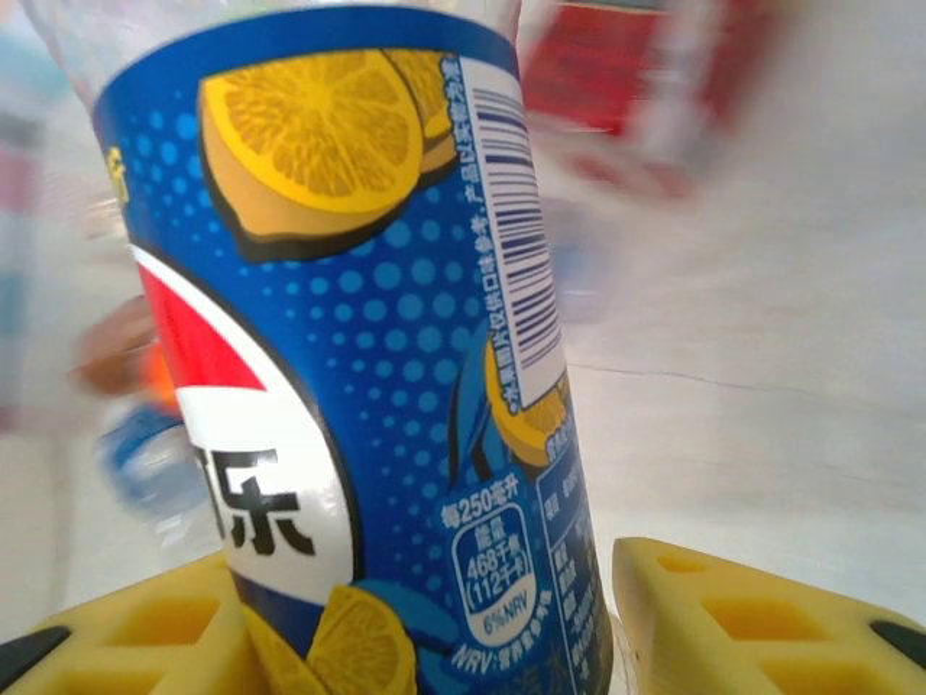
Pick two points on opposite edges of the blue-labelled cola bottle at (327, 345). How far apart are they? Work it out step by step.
Actual span: about 4.1 cm
Endpoints: (170, 368), (555, 312)
Span in pixels = sqrt((555 - 170)^2 + (368 - 312)^2) = 389 px
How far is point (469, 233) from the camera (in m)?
0.056
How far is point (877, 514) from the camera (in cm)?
16.5
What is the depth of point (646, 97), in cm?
16.1
